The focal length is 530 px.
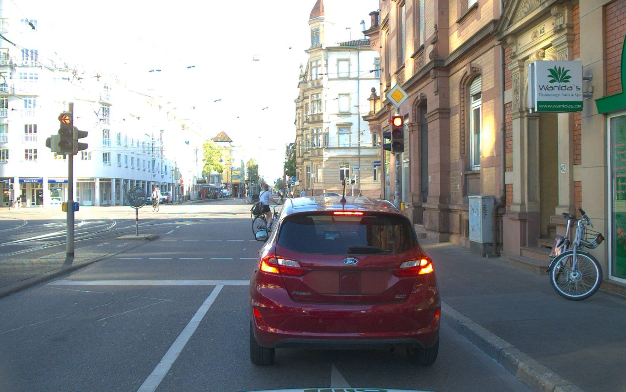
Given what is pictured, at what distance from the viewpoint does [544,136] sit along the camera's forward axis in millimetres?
10254

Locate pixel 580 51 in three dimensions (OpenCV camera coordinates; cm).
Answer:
(414, -212, 829)

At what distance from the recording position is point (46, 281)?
886 centimetres

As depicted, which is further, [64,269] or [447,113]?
[447,113]

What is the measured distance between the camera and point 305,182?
229ft

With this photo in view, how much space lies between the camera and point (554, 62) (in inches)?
360

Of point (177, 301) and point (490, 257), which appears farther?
point (490, 257)

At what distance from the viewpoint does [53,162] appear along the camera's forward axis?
2449 inches

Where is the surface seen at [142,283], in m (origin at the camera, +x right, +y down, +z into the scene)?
(-2.94, 1.44, 8.81)

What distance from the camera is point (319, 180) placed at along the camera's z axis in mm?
63552

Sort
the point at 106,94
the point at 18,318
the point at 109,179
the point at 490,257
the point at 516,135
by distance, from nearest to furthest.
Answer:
the point at 18,318
the point at 516,135
the point at 490,257
the point at 106,94
the point at 109,179

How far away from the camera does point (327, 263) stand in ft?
13.8

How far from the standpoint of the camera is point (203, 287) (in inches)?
329

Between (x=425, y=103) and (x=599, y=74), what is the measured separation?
9.69m

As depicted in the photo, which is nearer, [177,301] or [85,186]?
[177,301]

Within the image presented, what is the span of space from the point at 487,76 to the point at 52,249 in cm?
1160

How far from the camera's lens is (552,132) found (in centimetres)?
1024

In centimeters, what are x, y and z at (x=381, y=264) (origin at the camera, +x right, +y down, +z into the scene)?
(51, 55, 423)

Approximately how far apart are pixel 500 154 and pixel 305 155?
5874 cm

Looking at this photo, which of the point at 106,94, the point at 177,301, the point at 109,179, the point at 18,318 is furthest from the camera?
the point at 109,179

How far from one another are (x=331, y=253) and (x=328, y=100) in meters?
59.6

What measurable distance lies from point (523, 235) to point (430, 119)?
6.09 metres

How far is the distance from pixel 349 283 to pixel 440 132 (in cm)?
1115
